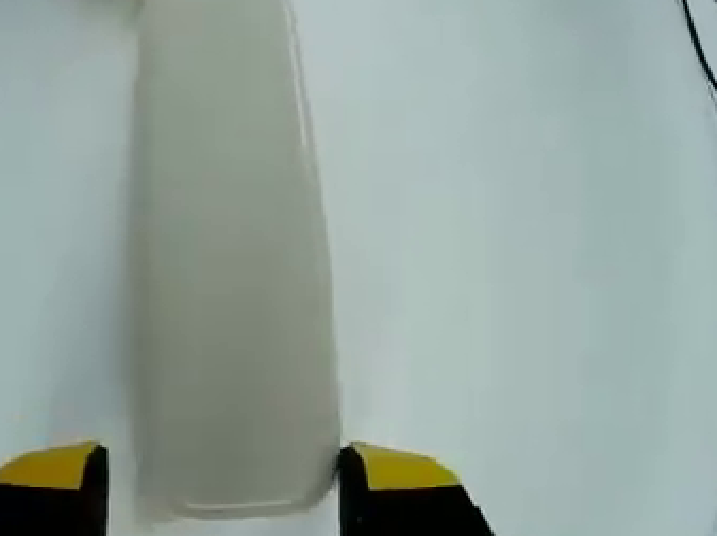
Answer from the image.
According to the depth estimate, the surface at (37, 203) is 13.0 cm from the camera.
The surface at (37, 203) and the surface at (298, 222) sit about 9.9 cm from each other.
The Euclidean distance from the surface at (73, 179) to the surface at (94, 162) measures 1.0 cm.
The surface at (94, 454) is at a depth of 8.7 cm.
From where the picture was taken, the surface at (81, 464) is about 7.9 cm away.
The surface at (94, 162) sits 13.9 cm from the camera.
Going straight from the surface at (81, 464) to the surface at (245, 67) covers 12.3 cm.
